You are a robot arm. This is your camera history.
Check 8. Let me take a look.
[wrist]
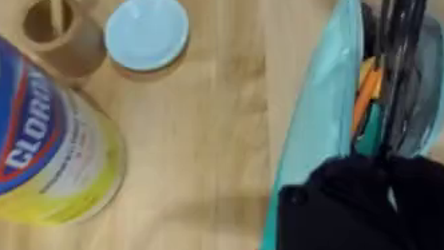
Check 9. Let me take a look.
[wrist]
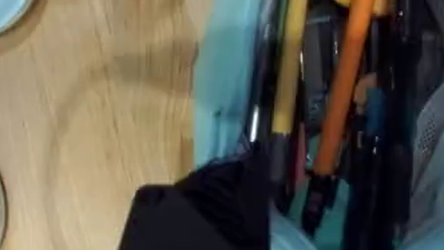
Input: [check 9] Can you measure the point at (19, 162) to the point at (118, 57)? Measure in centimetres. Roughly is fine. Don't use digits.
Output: eight centimetres
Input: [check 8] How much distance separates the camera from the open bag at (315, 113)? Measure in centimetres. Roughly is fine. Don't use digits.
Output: thirty-four centimetres
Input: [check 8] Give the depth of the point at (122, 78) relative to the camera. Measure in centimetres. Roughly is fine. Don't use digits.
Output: forty-seven centimetres
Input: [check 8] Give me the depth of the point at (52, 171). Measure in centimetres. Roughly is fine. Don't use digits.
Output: thirty-three centimetres
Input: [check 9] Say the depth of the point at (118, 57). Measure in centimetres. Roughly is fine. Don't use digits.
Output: twenty-eight centimetres
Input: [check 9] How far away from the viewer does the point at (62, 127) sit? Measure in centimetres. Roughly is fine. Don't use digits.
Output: twenty-eight centimetres
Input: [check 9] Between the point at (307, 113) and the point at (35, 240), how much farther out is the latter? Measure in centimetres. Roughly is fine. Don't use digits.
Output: five centimetres
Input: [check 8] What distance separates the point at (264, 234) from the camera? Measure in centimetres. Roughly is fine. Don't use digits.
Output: thirty-nine centimetres
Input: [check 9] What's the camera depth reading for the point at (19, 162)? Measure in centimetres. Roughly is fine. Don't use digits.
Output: twenty-nine centimetres
